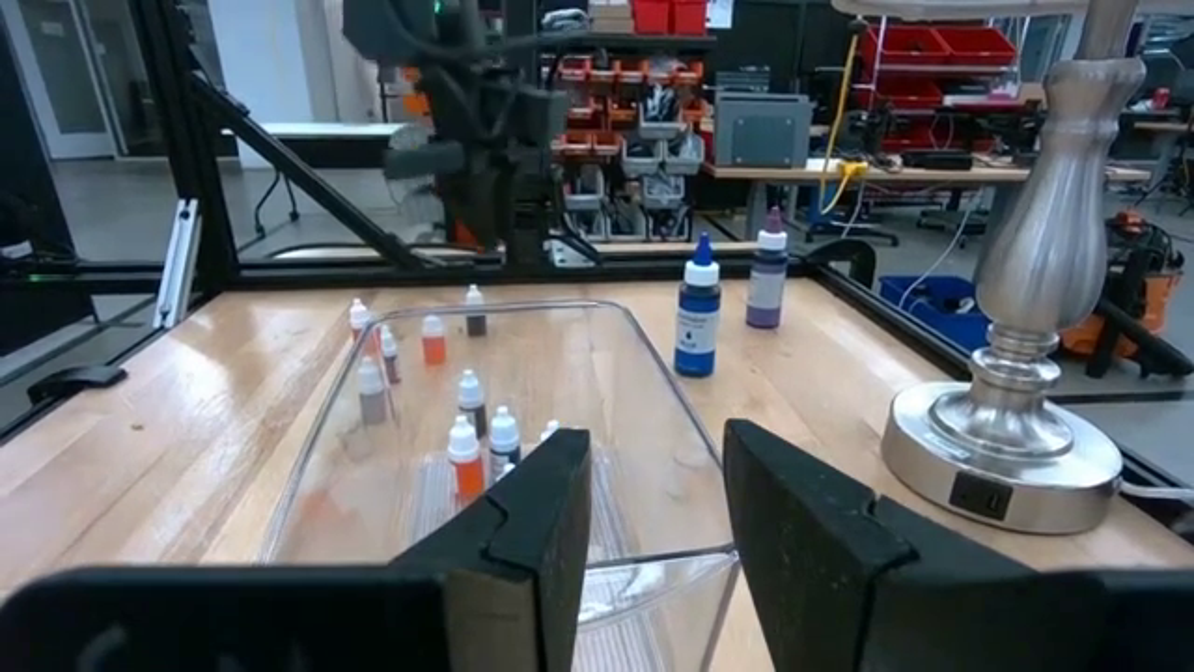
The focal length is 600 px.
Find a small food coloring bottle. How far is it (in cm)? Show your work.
Position in the image: (698, 314)
Opposite edges: (693, 376), (705, 233)
Size in the image = sqrt((705 - 693)^2 + (376 - 233)^2) = 144 px
Physical size ≈ 11.8 cm
Distance = focal length * physical size / size in the image = 600 * 11.8 / 144 = 49.2 cm
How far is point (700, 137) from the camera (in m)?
2.31
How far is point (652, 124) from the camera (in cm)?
213.0
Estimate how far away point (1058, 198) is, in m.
0.31
